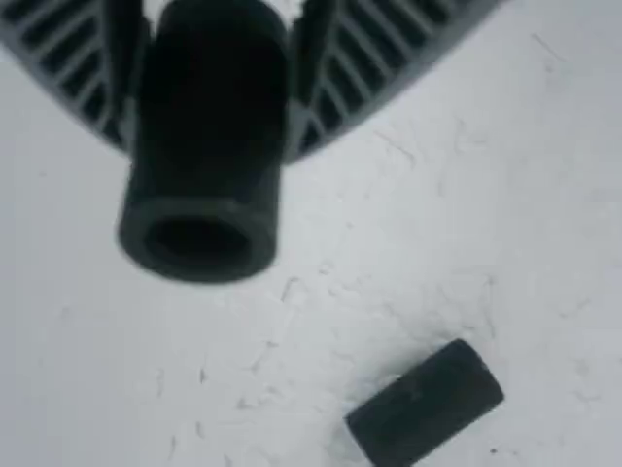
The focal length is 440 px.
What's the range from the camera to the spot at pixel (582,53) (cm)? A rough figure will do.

~21 centimeters

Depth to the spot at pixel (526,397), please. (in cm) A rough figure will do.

~20 centimeters

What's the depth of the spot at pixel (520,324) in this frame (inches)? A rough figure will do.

~8 inches

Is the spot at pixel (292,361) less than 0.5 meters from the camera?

Yes

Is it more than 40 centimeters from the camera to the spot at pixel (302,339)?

No

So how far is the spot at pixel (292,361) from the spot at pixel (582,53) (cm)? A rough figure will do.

~20 centimeters

